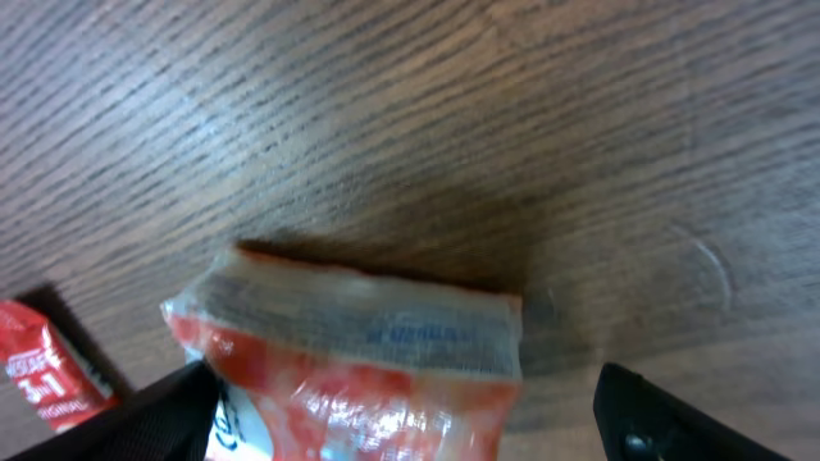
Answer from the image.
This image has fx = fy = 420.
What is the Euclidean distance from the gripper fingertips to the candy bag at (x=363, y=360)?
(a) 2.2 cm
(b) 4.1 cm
(a) 2.2 cm
